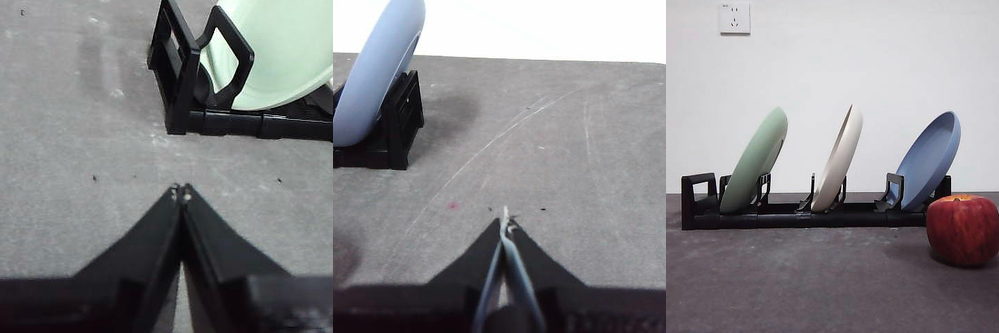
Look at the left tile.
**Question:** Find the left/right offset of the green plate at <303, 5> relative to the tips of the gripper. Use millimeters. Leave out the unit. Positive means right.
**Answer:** 113

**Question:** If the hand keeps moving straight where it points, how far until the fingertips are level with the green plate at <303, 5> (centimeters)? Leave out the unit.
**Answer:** 28.2

